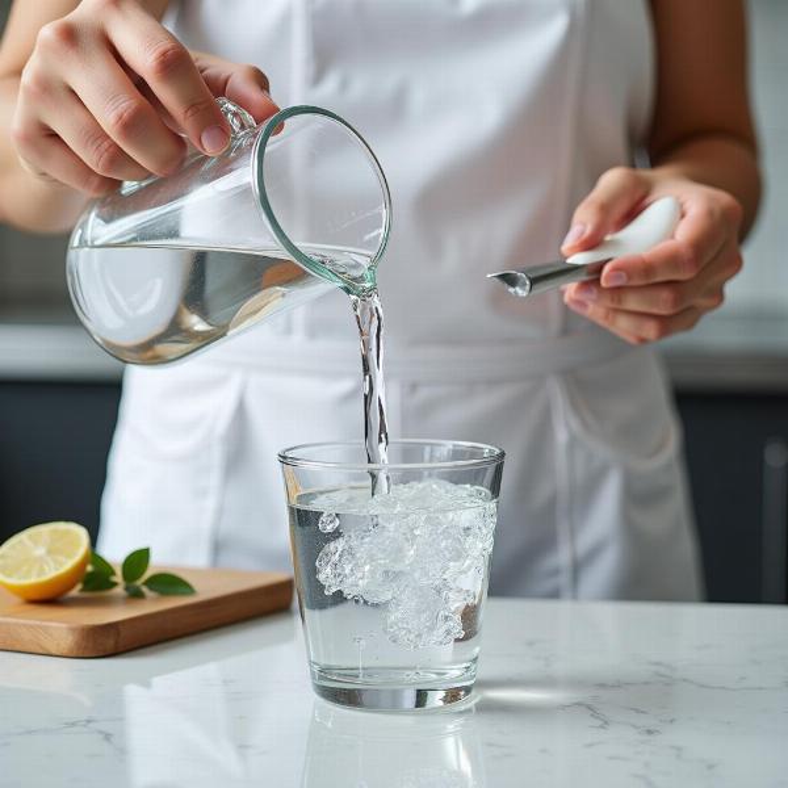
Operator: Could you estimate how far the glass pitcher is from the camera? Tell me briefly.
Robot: 89.2 centimetres, roughly.
